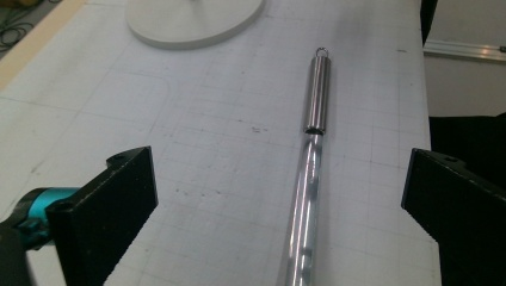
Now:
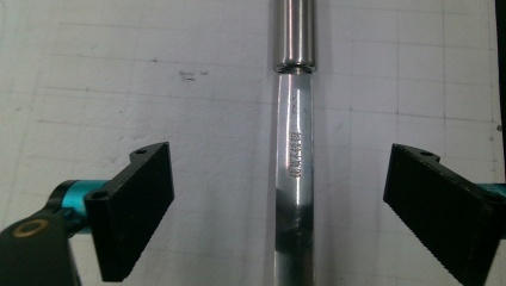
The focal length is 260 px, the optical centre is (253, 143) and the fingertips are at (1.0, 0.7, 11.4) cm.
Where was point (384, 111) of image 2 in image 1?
[364, 159]
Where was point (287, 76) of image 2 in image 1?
[309, 135]
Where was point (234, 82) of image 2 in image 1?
[281, 136]
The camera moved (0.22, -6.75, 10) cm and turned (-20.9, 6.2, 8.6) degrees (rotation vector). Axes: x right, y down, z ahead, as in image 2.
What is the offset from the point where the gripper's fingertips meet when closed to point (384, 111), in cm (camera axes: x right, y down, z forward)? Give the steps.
In image 1: (364, 159)
Lens distortion: small
Without the rotation = (364, 159) rotated by (20.9, -6.2, -8.6) degrees = (331, 48)
Parallax in y = 48 - 111 = -63 px
Pixels from centre = 48 - 143 = -95 px
Depth = (focal length * move down - pixels from centre * move ahead) / parallax = (260 * (-6.75) - (-95) * 10) / (-63) = (-1755 - (-950)) / (-63) = -805 / (-63) = 12.8 cm
Right of the camera = (x - centre x) * depth / focal length = (384 - 253) * 12.8 / 260 = 6.4 cm
Down from the camera = (y - centre y) * depth / focal length = (111 - 143) * 12.8 / 260 = -1.6 cm
From the fingertips = (right, down, depth) - fingertips = (6.4, -1.6, 12.8) - (1.0, 0.7, 11.4) = (5.4, -2.3, 1.4) cm
Is that point where the fingertips would close? no
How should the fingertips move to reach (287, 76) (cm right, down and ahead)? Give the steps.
In image 1: (309, 135)
Lens distortion: small
Without the rotation = (309, 135) rotated by (20.9, -6.2, -8.6) degrees = (274, 29)
Parallax in y = 29 - 76 = -47 px
Pixels from centre = 29 - 143 = -114 px
Depth = (focal length * move down - pixels from centre * move ahead) / parallax = (260 * (-6.75) - (-114) * 10) / (-47) = (-1755 - (-1140)) / (-47) = -615 / (-47) = 13.1 cm
Right of the camera = (x - centre x) * depth / focal length = (287 - 253) * 13.1 / 260 = 1.7 cm
Down from the camera = (y - centre y) * depth / focal length = (76 - 143) * 13.1 / 260 = -3.4 cm
From the fingertips = (right, down, depth) - fingertips = (1.7, -3.4, 13.1) - (1.0, 0.7, 11.4) = (0.7, -4.1, 1.7) cm
Is that point where the fingertips would close? no
